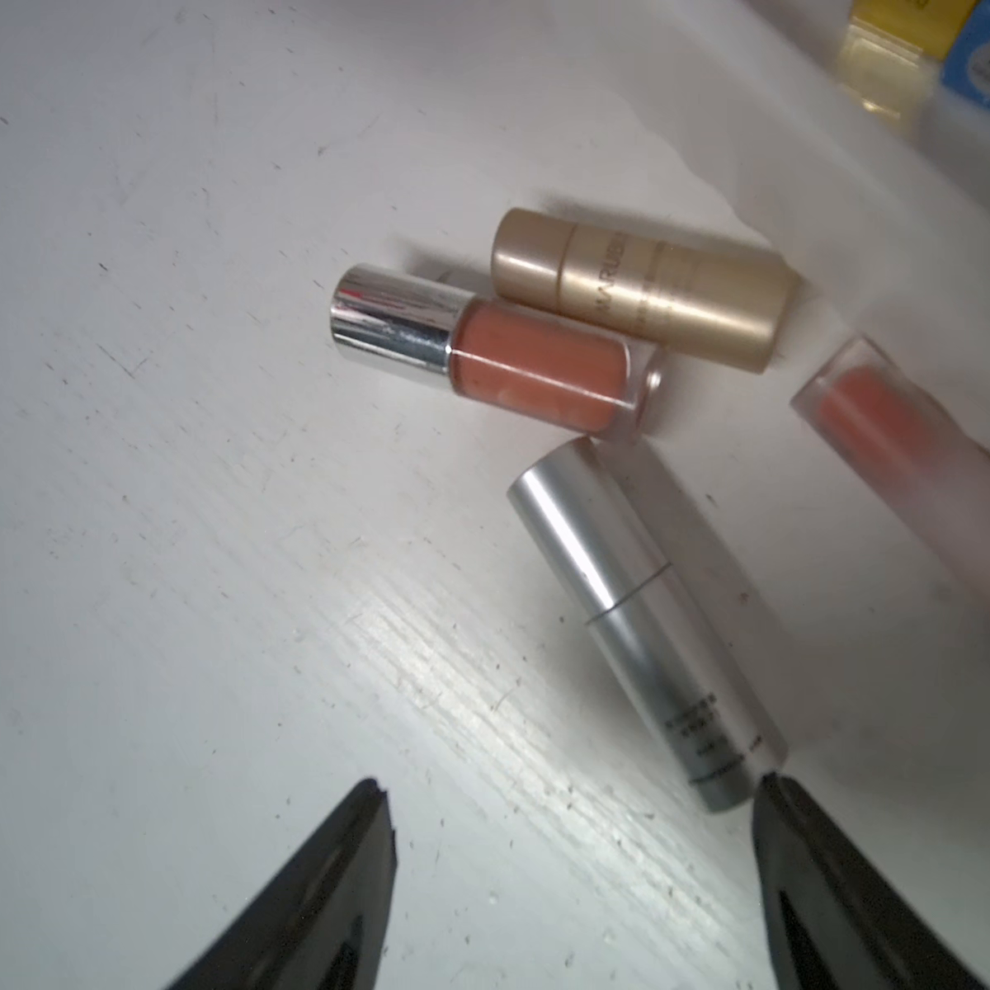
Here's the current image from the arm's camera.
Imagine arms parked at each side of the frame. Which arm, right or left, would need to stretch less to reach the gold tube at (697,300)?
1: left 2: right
2
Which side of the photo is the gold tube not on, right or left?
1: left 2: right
1
